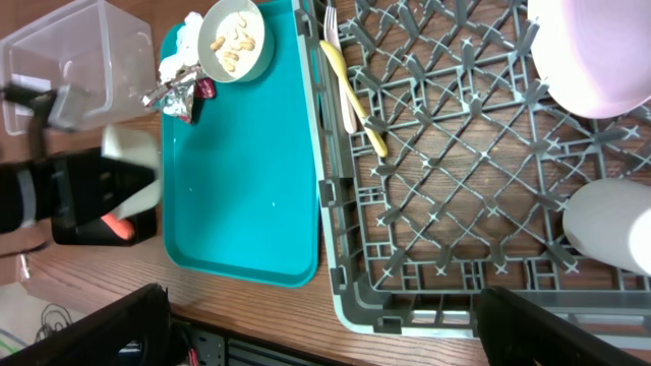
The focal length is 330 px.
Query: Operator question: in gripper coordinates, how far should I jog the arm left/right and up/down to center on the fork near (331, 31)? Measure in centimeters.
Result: right by 0.8 centimeters and up by 7.2 centimeters
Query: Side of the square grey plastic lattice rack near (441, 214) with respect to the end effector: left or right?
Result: right
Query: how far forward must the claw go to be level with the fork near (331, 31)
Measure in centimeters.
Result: 37.8 centimeters
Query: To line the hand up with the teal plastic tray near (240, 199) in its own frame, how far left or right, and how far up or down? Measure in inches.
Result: left by 5.2 inches and down by 6.8 inches
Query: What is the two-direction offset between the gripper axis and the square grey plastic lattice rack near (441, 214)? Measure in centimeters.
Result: right by 13.9 centimeters and down by 12.5 centimeters
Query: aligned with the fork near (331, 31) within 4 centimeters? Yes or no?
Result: no
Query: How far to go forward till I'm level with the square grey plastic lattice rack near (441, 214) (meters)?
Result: 0.268 meters
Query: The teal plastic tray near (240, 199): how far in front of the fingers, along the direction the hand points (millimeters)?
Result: 391 millimeters
